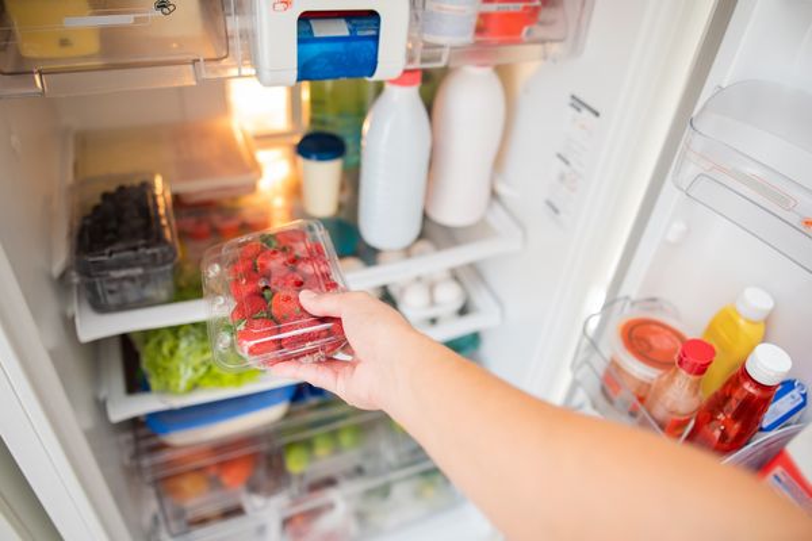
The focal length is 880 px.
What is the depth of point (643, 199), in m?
1.062
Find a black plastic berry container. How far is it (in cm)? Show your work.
Location: (125, 241)
Edges: (121, 176), (127, 307)
Size in the image = √((127 - 121)² + (307 - 176)²) = 131 px
Actual size ≈ 15.9 cm
Depth = focal length × actual size / size in the image = 880 × 15.9 / 131 = 106.8 cm
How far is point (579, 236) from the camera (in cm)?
110.1
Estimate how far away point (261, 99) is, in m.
1.307
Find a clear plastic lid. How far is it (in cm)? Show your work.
Location: (271, 296)
Edges: (234, 368), (310, 221)
Size in the image = √((310 - 234)² + (368 - 221)²) = 165 px
Actual size ≈ 17.7 cm
Depth = focal length × actual size / size in the image = 880 × 17.7 / 165 = 94.4 cm
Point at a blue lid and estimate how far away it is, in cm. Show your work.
Location: (215, 411)
Edges: (148, 426), (295, 390)
Size in the image = √((295 - 148)² + (426 - 390)²) = 151 px
Actual size ≈ 22.1 cm
Depth = focal length × actual size / size in the image = 880 × 22.1 / 151 = 128.8 cm
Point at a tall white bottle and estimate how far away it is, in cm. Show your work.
Location: (394, 165)
Edges: (386, 249), (403, 72)
Size in the image = √((403 - 386)² + (249 - 72)²) = 178 px
Actual size ≈ 22.6 cm
Depth = focal length × actual size / size in the image = 880 × 22.6 / 178 = 111.7 cm
